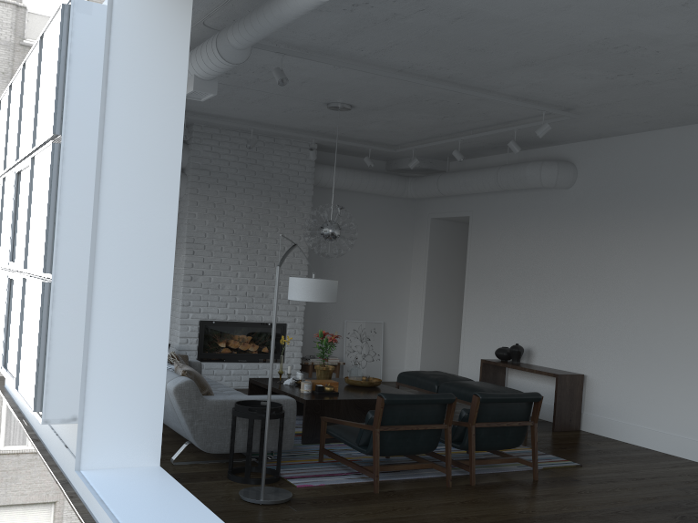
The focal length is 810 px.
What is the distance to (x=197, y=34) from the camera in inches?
240

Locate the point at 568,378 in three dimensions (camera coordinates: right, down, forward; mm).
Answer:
(2372, 1267, 8646)

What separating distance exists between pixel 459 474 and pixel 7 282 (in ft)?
12.2

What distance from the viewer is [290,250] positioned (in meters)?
5.66

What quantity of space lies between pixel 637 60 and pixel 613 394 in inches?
154

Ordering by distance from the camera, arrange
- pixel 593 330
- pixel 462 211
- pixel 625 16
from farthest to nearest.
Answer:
pixel 462 211
pixel 593 330
pixel 625 16

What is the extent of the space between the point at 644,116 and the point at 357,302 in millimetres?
5220

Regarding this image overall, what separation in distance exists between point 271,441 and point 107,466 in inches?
106

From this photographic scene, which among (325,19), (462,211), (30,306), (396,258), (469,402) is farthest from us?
(30,306)

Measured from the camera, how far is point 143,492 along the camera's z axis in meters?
3.20

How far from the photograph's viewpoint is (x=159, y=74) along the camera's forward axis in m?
3.61

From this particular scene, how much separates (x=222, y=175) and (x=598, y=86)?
4.97 m

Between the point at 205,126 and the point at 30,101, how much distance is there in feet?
19.1

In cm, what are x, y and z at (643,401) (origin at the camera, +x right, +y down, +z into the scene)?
(299, 142, 807)

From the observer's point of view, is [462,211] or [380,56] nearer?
[380,56]

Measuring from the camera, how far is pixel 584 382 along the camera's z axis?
28.9 ft

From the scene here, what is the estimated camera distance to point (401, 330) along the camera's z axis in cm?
1201

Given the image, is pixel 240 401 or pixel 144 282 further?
pixel 240 401

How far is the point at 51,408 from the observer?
4522 millimetres

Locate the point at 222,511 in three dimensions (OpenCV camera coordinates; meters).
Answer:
(-0.78, 1.54, 4.98)

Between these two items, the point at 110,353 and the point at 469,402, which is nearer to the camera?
the point at 110,353

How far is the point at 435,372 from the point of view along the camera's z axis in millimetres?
9297

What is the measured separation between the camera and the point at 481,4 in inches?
195
